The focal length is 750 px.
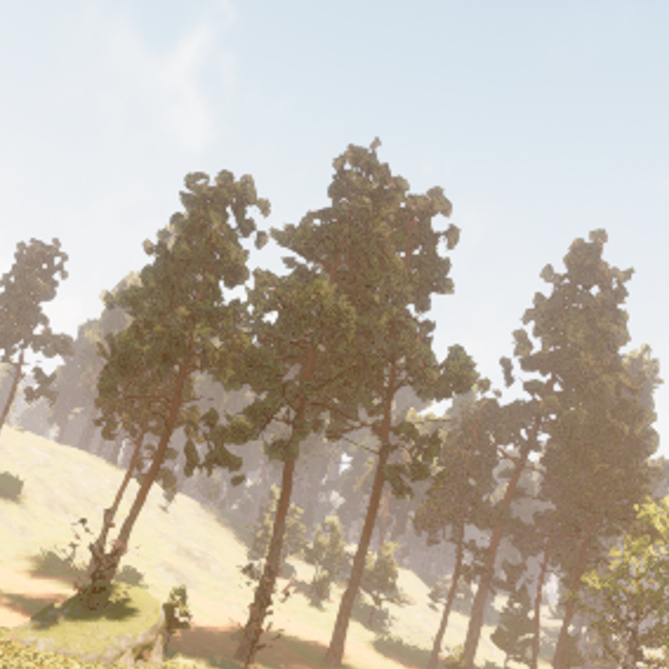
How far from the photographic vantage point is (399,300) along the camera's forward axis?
55110mm

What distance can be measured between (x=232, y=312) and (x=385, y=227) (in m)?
13.0

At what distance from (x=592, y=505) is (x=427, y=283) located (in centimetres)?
2284

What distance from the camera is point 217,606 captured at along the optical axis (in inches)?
2485

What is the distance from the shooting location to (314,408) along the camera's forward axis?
54.7 metres

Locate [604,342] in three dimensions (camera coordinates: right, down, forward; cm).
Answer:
(2488, 124, 7099)

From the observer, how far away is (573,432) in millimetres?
64716

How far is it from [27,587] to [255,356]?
2201cm

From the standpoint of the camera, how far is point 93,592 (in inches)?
1347

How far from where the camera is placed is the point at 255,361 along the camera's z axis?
47.4 meters

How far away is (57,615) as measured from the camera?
32806 millimetres

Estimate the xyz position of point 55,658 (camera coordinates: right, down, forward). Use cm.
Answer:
(-1131, 1317, 2869)

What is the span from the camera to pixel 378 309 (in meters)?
57.0

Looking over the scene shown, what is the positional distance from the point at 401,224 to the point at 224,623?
112 feet

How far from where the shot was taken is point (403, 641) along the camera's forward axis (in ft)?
234

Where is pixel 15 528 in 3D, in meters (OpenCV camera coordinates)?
(-27.44, 16.89, 62.26)

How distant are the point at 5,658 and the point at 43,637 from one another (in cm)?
417

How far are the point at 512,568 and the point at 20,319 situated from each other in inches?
2050
